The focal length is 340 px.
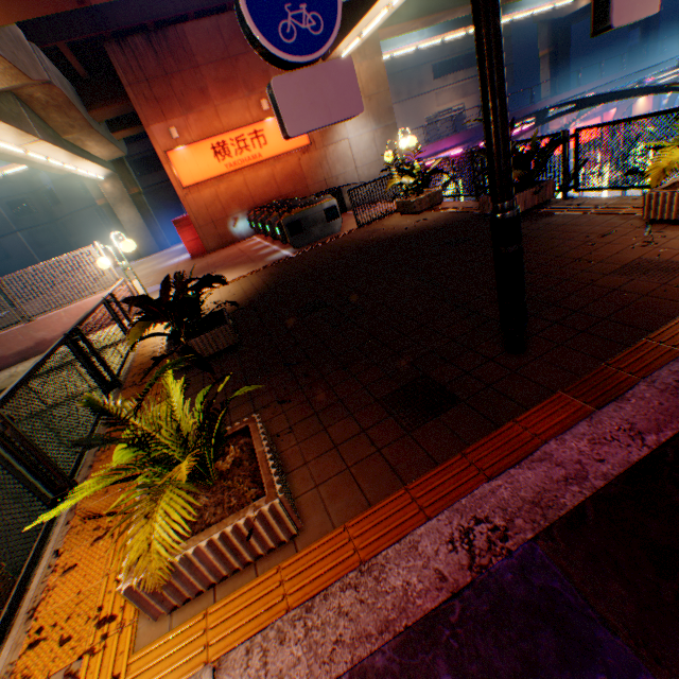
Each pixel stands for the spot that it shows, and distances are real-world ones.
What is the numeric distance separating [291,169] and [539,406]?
59.3 feet

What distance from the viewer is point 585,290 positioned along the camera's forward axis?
12.9 feet

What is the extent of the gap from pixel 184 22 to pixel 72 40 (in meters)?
4.71

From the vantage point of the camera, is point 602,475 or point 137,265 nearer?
point 602,475

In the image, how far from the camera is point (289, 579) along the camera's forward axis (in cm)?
216

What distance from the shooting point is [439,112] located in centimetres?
4506

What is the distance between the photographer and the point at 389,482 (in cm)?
255

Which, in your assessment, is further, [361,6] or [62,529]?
[361,6]

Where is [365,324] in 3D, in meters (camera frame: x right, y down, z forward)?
(0.38, -0.22, 4.96)

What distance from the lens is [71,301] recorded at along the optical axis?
30.8 ft

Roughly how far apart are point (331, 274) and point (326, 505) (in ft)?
19.0

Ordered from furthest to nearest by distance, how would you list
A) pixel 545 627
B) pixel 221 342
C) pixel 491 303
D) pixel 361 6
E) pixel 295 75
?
1. pixel 361 6
2. pixel 221 342
3. pixel 491 303
4. pixel 295 75
5. pixel 545 627

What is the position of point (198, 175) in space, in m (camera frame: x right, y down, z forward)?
(-6.64, -7.74, 16.03)

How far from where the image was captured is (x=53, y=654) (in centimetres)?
222

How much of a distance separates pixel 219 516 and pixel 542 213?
24.6 ft

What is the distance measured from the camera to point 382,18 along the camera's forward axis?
1328cm

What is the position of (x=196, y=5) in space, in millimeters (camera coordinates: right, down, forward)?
(-5983, -13990, 14234)

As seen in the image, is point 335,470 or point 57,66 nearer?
point 335,470

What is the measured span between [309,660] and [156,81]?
1956cm

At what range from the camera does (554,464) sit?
7.26 feet

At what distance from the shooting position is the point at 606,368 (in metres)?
2.83

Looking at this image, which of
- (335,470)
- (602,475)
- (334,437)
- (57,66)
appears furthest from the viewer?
(57,66)

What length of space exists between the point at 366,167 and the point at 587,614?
2053 cm
